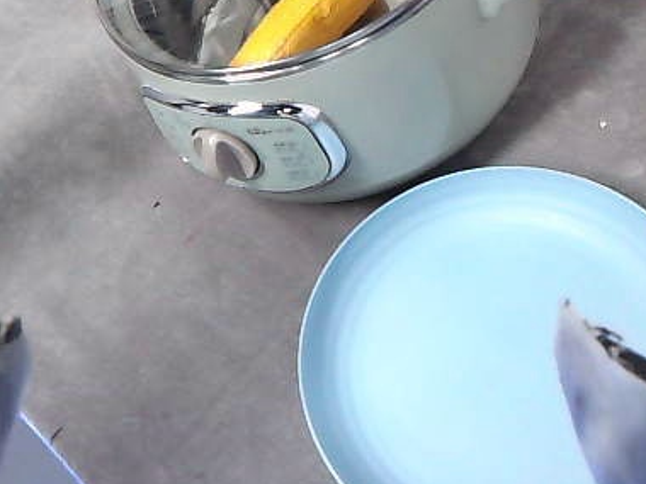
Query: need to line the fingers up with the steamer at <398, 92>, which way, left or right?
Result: Right.
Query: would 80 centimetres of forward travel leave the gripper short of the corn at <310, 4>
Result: No.
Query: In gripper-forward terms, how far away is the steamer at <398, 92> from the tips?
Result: 25.6 centimetres.
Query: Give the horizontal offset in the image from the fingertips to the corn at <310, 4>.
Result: 0.8 centimetres right.
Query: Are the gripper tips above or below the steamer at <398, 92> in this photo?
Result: Below.
